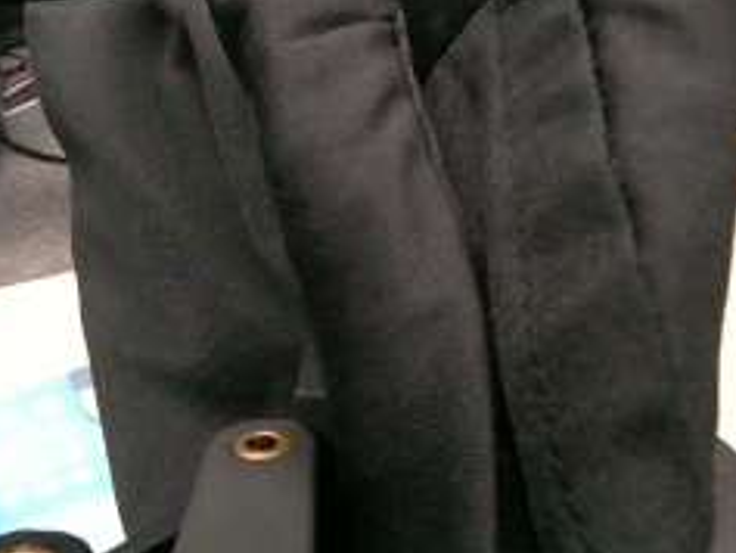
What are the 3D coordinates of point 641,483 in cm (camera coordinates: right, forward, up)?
(2.5, 6.1, -1.9)

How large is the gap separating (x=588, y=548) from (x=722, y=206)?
3.5 cm

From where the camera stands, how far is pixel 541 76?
67mm

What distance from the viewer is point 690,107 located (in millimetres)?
63

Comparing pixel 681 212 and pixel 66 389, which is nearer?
pixel 681 212

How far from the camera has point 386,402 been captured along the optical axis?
0.222 ft

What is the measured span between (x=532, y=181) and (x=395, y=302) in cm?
1.8

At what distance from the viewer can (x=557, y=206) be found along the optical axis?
0.214 feet

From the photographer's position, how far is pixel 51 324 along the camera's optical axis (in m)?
0.388

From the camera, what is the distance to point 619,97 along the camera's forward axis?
0.063 m

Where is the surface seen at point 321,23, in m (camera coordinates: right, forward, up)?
(-0.005, 0.073, 0.027)

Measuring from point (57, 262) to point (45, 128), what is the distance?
0.553 metres

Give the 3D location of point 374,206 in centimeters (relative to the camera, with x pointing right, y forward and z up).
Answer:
(0.1, 6.8, 0.7)

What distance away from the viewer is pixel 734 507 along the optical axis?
68 mm

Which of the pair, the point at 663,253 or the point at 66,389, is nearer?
the point at 663,253

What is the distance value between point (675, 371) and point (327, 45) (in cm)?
4.7

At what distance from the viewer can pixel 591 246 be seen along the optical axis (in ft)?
0.207

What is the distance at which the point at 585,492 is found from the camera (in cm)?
6.2
